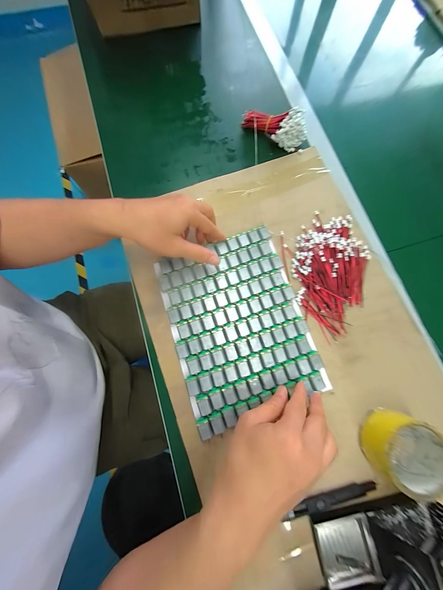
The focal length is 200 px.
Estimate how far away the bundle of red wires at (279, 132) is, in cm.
38.0
